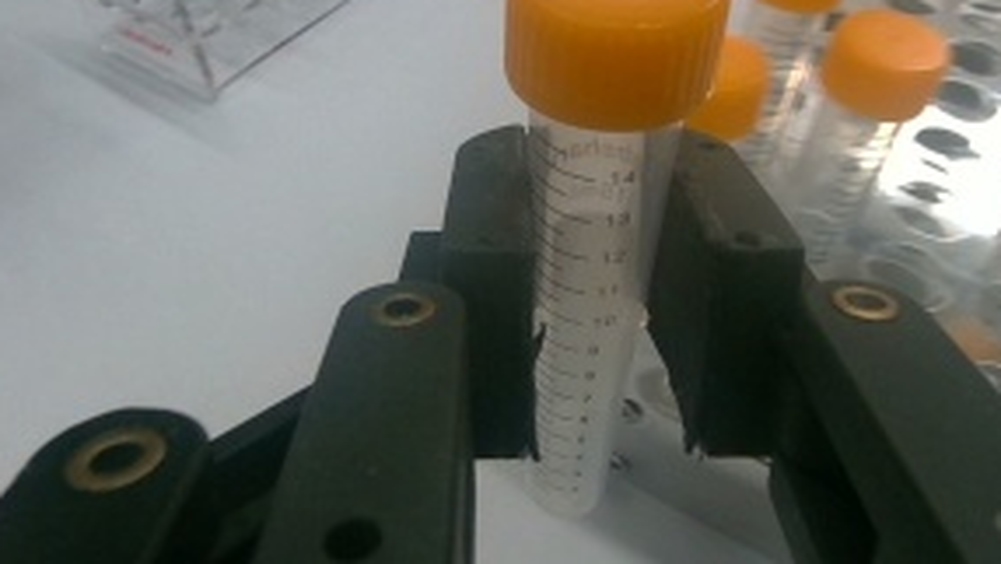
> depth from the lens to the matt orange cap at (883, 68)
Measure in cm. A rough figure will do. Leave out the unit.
13
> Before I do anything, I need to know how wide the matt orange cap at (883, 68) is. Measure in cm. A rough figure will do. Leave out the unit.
2
